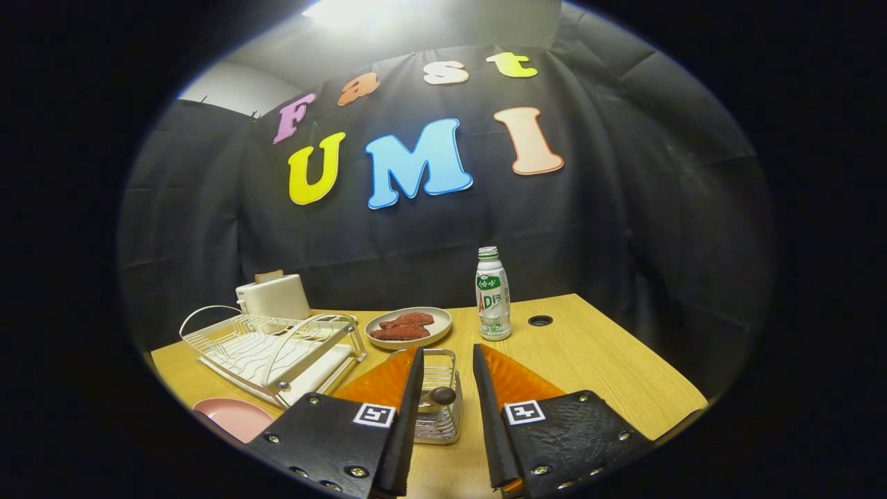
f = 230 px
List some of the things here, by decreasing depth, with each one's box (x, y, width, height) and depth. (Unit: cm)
1. yellow letter: [288, 132, 57, 73]; 72.6 cm
2. blue letter: [365, 119, 108, 90]; 63.6 cm
3. orange letter: [493, 107, 70, 68]; 58.9 cm
4. white toaster: [236, 274, 74, 45]; 52.7 cm
5. white plate: [364, 307, 88, 43]; 49.7 cm
6. white plastic bottle: [475, 246, 36, 95]; 38.6 cm

